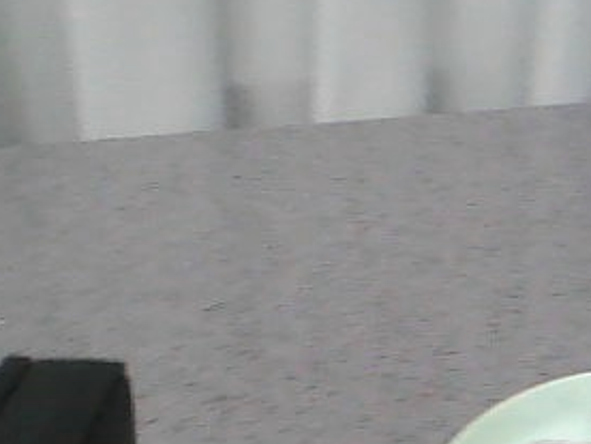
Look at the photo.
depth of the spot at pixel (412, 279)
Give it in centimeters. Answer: 52.1cm.
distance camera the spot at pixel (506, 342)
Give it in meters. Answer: 0.474m.
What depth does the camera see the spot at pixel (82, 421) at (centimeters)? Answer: 9.9cm.
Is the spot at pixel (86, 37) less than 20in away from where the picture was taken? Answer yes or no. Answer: No.
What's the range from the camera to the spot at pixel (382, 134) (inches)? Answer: 25.7in.
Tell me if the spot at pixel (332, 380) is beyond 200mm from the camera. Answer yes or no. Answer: Yes.
